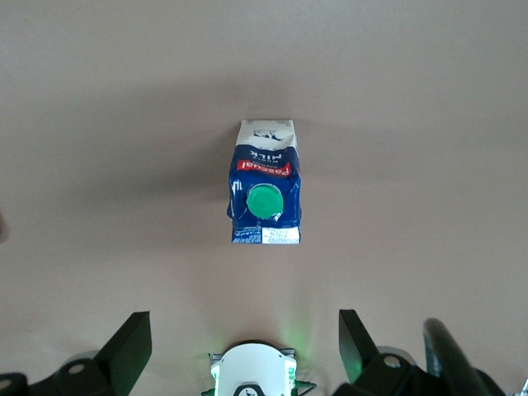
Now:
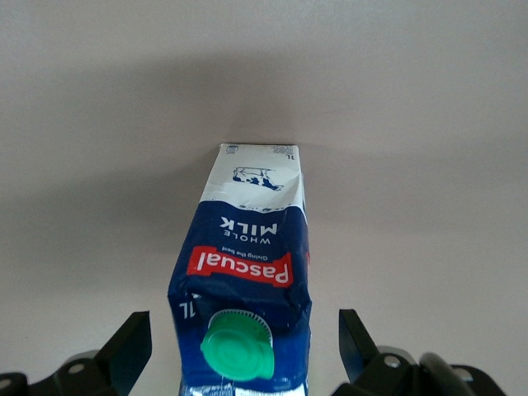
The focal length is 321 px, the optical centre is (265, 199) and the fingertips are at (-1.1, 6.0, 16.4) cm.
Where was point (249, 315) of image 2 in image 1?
[270, 185]
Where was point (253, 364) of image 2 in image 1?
[272, 207]
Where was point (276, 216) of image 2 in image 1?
[280, 151]
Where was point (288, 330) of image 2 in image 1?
[289, 192]
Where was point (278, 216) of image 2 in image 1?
[281, 151]
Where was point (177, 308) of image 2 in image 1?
[233, 184]
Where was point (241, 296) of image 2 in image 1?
[265, 178]
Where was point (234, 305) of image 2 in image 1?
[262, 182]
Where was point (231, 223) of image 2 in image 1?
[256, 154]
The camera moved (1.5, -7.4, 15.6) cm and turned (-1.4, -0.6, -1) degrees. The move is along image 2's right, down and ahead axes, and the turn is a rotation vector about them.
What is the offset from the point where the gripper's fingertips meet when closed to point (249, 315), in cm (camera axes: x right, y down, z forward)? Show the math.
Match in image 1: (270, 185)
Lens distortion: small
With the camera's turn undone = (270, 185) rotated by (1.4, 0.6, 1) degrees = (274, 177)
Parallax in y = 177 - 315 = -138 px
Pixels from centre = 177 - 199 = -22 px
Depth = (focal length * move down - pixels from centre * move ahead) / parallax = (321 * (-7.4) - (-22) * 15.6) / (-138) = (-2375.4 - (-343.2)) / (-138) = -2032.2 / (-138) = 14.7 cm
Right of the camera = (x - centre x) * depth / focal length = (249 - 265) * 14.7 / 321 = -0.7 cm
Down from the camera = (y - centre y) * depth / focal length = (315 - 199) * 14.7 / 321 = 5.3 cm
Offset = (right, down, depth) - fingertips = (-0.7, 5.3, 14.7) - (-1.1, 6.0, 16.4) = (0.4, -0.7, -1.7) cm
Between the fingers? yes
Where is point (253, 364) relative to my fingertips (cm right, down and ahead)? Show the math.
Match in image 1: (272, 207)
Lens distortion: small
With the camera's turn undone = (272, 207) rotated by (1.4, 0.6, 1) degrees = (275, 199)
Parallax in y = 199 - 364 = -165 px
Pixels from centre = 199 - 199 = 0 px
Depth = (focal length * move down - pixels from centre * move ahead) / parallax = (321 * (-7.4) - 0 * 15.6) / (-165) = (-2375.4 - 0) / (-165) = -2375.4 / (-165) = 14.4 cm
Right of the camera = (x - centre x) * depth / focal length = (253 - 265) * 14.4 / 321 = -0.5 cm
Down from the camera = (y - centre y) * depth / focal length = (364 - 199) * 14.4 / 321 = 7.4 cm
Offset = (right, down, depth) - fingertips = (-0.5, 7.4, 14.4) - (-1.1, 6.0, 16.4) = (0.6, 1.4, -2.0) cm
Between the fingers? maybe
